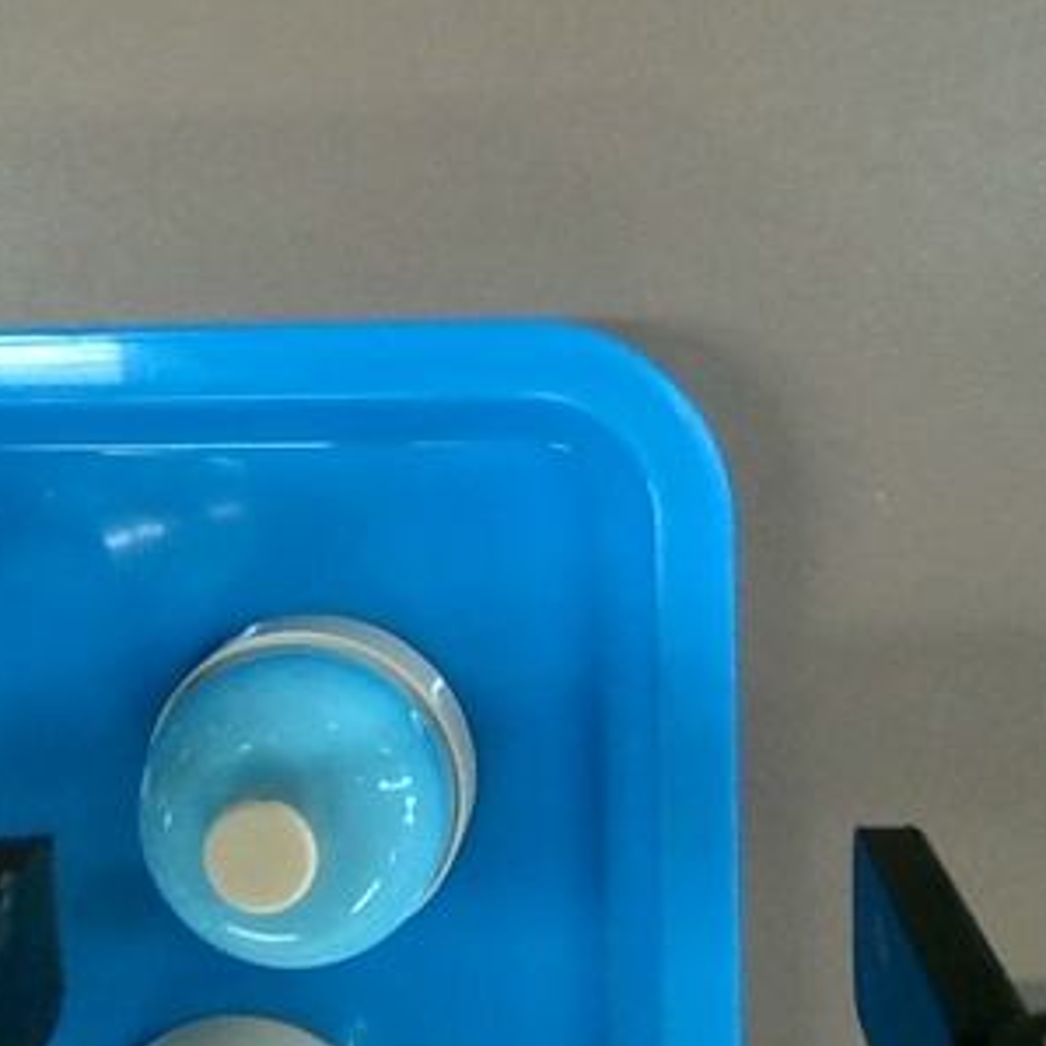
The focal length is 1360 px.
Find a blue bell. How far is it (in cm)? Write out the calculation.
Pixel: (299, 788)
Endpoints: (309, 617), (309, 967)
Size in the image = 967 - 617 = 350 px
Actual size: about 6.3 cm
Distance from the camera = focal length * actual size / size in the image = 1360 * 6.3 / 350 = 24.5 cm
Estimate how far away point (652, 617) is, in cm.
24.3
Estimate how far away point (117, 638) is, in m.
0.28
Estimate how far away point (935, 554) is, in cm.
26.5
